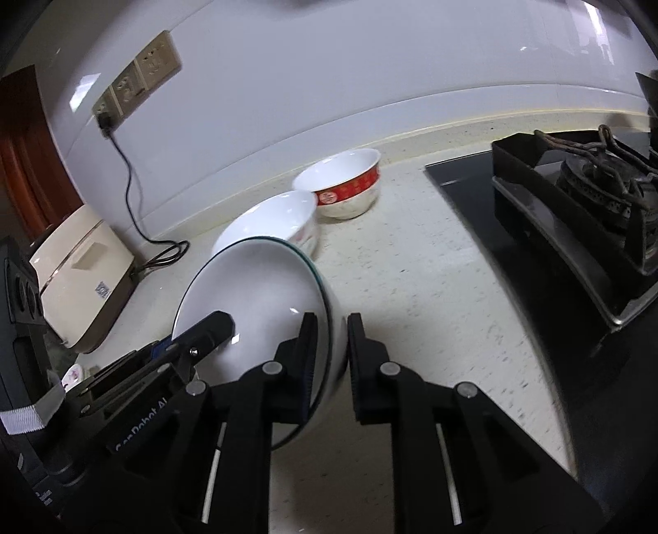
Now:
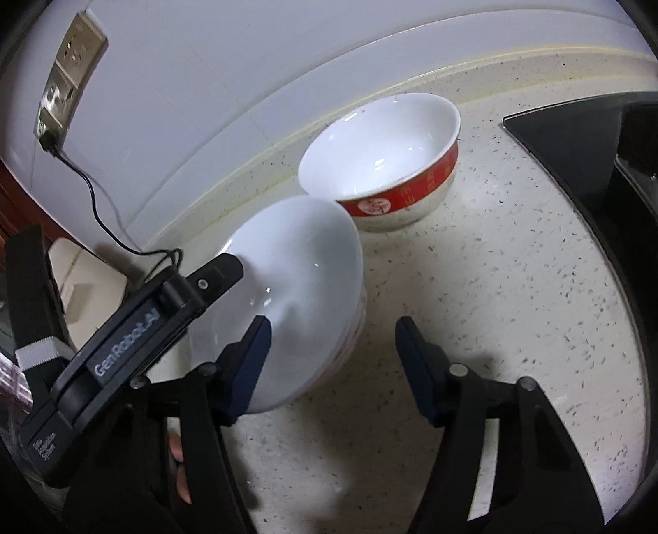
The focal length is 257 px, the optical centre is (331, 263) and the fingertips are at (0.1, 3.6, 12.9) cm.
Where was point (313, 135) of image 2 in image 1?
[304, 169]
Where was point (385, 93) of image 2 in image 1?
[356, 149]
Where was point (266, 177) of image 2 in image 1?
[267, 197]
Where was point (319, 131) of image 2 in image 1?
[308, 166]
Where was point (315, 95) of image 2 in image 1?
[312, 144]
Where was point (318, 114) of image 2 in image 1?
[311, 158]
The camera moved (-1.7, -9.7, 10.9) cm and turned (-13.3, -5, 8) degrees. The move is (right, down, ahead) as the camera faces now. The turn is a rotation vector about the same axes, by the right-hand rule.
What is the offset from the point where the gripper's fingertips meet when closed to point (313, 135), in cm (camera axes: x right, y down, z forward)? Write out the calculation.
In image 1: (304, 169)
Lens distortion: too large to triangulate
Estimated depth ≈ 28.1 cm
Right of the camera ≈ -2.2 cm
Down from the camera ≈ -15.4 cm
Offset = (right, down, depth) - fingertips = (-2.2, -15.4, 28.1) - (0.1, 3.6, 12.9) = (-2.3, -19.0, 15.2) cm
Is that point where the fingertips would close? no
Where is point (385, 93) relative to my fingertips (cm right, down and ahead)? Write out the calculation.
In image 1: (356, 149)
Lens distortion: too large to triangulate
Estimated depth ≈ 23.7 cm
Right of the camera ≈ 6.0 cm
Down from the camera ≈ -19.2 cm
Offset = (right, down, depth) - fingertips = (6.0, -19.2, 23.7) - (0.1, 3.6, 12.9) = (5.9, -22.8, 10.8) cm
Is that point where the fingertips would close? no
